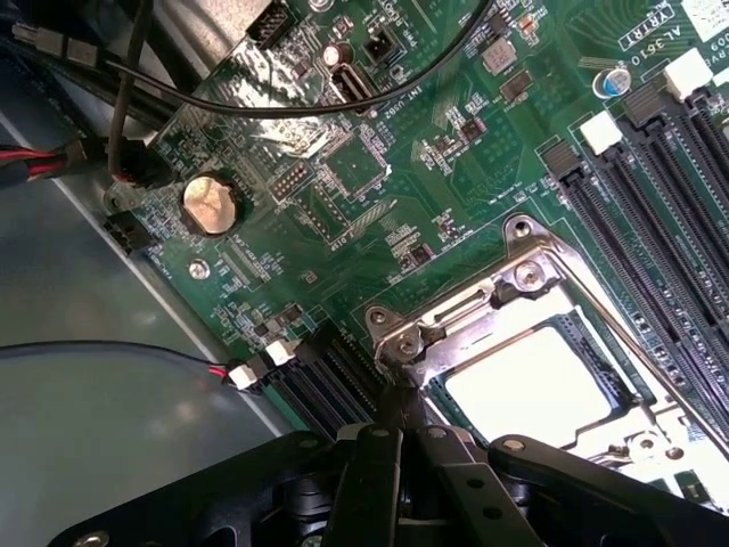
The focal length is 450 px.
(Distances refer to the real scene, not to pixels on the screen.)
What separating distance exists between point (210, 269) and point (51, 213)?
0.183 feet

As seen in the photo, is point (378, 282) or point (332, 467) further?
point (378, 282)

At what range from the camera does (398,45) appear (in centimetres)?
12.5

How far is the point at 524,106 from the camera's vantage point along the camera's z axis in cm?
12.4

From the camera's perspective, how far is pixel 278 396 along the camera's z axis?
0.598 feet

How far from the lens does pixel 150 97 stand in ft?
0.528

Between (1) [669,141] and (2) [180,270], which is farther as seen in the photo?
(2) [180,270]

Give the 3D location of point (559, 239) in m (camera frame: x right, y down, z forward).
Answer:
(0.059, -0.012, 0.133)

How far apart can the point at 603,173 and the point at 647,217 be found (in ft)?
0.060

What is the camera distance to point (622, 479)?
0.291ft

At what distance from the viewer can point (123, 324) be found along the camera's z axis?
15.5 cm

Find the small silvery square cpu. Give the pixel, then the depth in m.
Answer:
(530,381), 0.145 m

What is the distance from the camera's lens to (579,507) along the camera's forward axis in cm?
8.7

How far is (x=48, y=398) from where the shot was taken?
12.4 centimetres

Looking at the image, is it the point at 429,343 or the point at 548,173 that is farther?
the point at 429,343

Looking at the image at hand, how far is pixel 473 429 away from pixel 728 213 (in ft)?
0.339

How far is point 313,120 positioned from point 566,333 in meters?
0.103

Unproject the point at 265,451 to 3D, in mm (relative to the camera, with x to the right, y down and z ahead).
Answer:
(-22, 39, 101)
